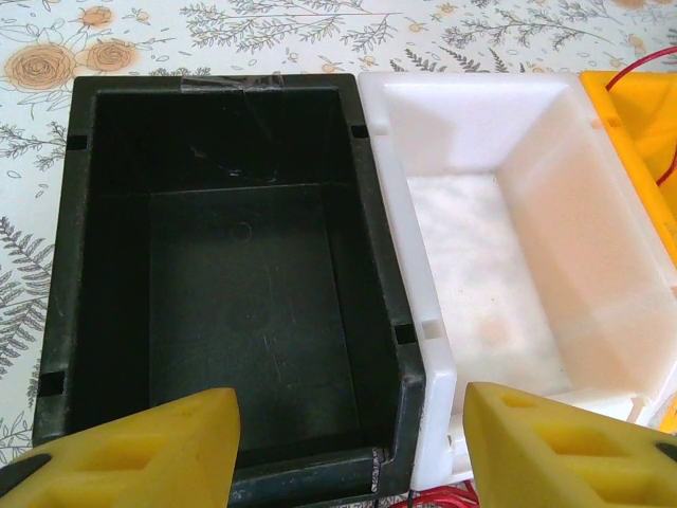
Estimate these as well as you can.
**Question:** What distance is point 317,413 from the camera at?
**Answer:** approximately 20.1 centimeters

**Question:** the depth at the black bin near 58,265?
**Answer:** approximately 13.7 centimeters

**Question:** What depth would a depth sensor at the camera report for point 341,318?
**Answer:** approximately 22.1 centimeters

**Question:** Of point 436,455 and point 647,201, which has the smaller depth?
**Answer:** point 436,455

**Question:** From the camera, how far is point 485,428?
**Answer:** approximately 8.0 centimeters

